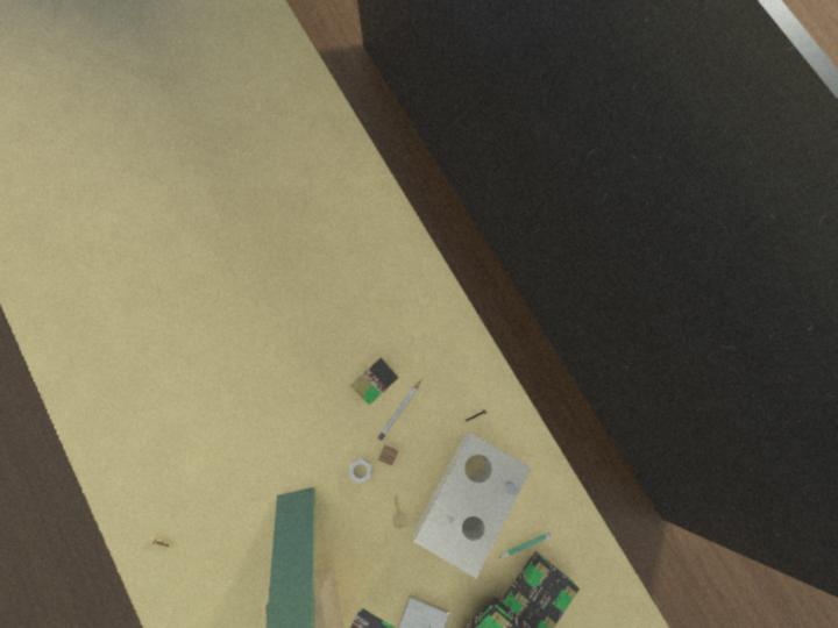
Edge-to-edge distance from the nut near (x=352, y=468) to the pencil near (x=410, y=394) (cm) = 3.7
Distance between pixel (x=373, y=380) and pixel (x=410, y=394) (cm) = 6.3
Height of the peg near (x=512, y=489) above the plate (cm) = 2.4
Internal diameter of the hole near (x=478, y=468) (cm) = 3.9
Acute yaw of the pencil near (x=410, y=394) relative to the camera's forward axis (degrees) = 31
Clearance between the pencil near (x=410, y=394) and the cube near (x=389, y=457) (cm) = 0.7
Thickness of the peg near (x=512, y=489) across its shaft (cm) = 1.6
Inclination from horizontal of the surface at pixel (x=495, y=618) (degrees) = 22
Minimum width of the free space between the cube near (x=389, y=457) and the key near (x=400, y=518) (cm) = 4.4
